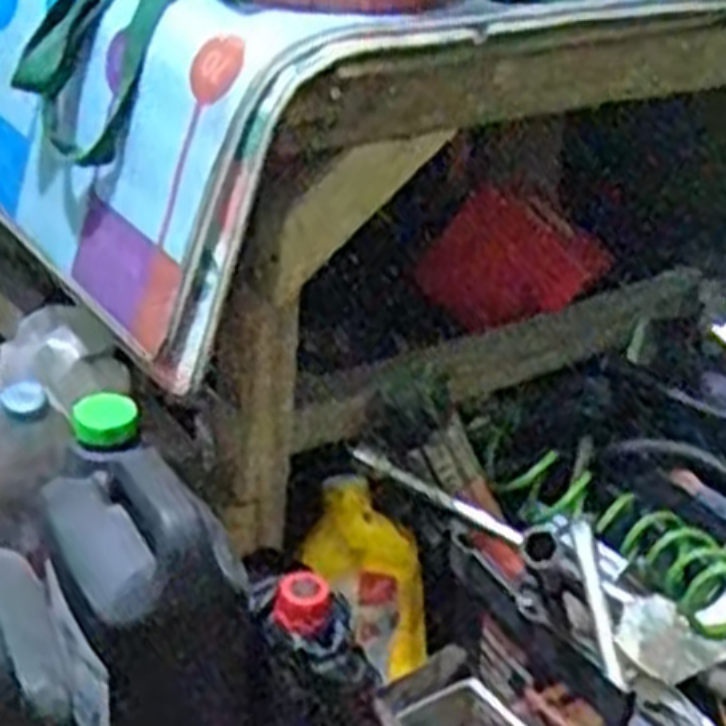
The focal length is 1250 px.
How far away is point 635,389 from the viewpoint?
3.829ft

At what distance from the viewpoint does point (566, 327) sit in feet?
3.855

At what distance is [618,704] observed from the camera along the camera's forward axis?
90.0cm

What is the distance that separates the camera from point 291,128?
0.793m

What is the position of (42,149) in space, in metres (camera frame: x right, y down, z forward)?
(-0.239, -0.159, 0.943)

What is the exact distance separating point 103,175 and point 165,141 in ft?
0.272

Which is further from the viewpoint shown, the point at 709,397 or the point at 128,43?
the point at 709,397

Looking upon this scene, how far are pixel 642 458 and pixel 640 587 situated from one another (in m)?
0.156

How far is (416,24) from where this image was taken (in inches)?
32.22

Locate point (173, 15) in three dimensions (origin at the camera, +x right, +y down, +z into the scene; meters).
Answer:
(-0.129, -0.238, 0.861)

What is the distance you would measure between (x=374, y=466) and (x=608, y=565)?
8.09 inches

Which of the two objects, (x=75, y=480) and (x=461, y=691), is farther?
(x=461, y=691)

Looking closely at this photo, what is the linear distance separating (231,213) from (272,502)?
0.293 m

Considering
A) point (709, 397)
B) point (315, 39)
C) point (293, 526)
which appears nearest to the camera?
point (315, 39)

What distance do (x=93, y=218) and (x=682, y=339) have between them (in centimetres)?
58.1

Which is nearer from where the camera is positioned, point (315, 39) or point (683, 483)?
point (315, 39)

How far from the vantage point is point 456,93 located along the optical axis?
2.802 feet

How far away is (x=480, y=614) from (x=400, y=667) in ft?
0.266

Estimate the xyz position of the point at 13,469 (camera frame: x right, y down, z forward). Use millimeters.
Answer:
(-263, 80, 952)

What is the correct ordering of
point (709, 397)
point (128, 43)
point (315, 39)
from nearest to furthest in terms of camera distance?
point (315, 39) → point (128, 43) → point (709, 397)

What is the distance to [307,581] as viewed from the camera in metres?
0.906

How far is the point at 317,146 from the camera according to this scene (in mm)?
811
